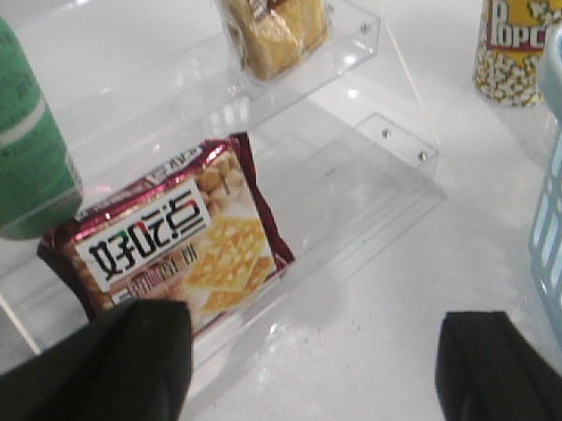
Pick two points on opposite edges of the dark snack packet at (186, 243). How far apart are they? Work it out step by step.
Actual span ≈ 13.6 cm
Edges: (83, 304), (263, 199)
Span in pixels = sqrt((263 - 83)^2 + (304 - 199)^2) = 208 px
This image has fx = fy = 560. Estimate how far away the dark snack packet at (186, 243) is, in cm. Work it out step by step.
Depth = focal length * actual span / span in pixels = 560 * 13.6 / 208 = 36.6 cm
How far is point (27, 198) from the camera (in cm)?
33.0
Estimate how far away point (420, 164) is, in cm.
53.6
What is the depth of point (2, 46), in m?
0.283
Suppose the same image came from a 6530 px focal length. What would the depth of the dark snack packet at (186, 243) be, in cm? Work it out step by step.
Depth = focal length * actual span / span in pixels = 6530 * 13.6 / 208 = 427.0 cm
